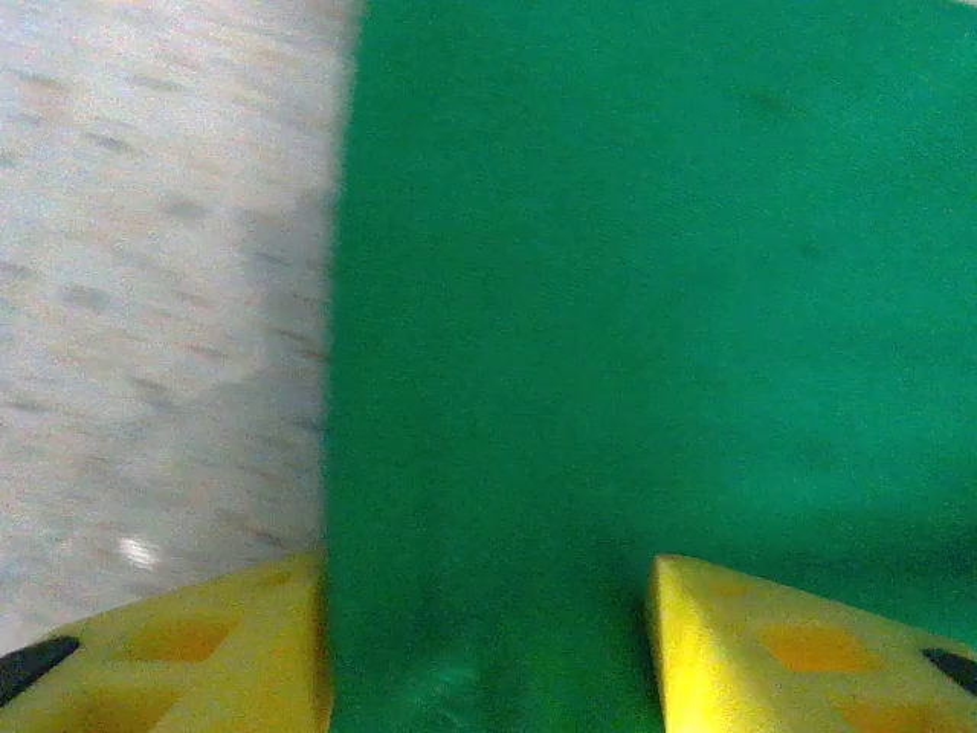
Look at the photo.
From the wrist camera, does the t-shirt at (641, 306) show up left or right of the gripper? right
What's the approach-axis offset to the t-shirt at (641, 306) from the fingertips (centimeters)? 2.6
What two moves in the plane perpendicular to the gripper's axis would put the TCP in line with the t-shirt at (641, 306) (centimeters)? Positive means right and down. [2.4, -3.7]
